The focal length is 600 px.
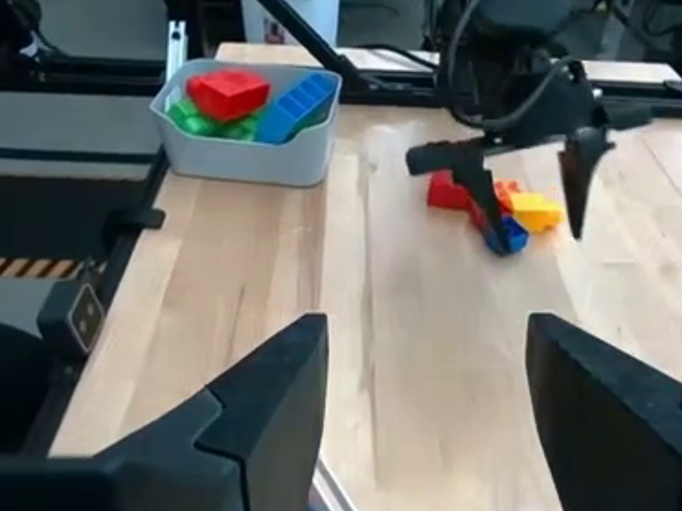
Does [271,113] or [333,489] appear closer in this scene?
[333,489]

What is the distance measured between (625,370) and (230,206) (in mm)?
588

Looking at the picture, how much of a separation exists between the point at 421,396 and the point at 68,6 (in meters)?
3.42

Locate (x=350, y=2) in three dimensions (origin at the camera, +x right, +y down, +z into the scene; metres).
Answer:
(0.053, -1.405, 3.260)

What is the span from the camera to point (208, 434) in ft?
0.21

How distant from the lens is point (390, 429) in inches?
17.66

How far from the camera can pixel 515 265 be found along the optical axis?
0.58 m

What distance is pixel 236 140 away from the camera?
0.63 meters

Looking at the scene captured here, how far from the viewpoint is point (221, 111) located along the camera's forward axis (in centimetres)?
65.1

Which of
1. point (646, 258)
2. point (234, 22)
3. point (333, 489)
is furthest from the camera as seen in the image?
point (234, 22)

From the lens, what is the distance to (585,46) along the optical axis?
2.58 meters

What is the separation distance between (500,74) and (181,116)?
375 mm

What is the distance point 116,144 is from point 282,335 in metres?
2.39

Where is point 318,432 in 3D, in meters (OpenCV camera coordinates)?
(-0.003, 0.028, 0.095)

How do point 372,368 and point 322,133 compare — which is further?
point 322,133

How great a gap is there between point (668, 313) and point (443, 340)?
0.22m

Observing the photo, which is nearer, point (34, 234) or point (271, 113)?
point (271, 113)

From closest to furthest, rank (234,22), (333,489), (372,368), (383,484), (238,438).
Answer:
(238,438)
(333,489)
(383,484)
(372,368)
(234,22)

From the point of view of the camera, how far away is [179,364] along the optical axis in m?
0.49

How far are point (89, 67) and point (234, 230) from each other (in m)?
0.40

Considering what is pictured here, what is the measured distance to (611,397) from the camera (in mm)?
73

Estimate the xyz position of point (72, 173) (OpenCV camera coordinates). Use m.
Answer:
(-0.941, -0.289, 2.127)

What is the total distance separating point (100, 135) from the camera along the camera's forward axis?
2.33 metres
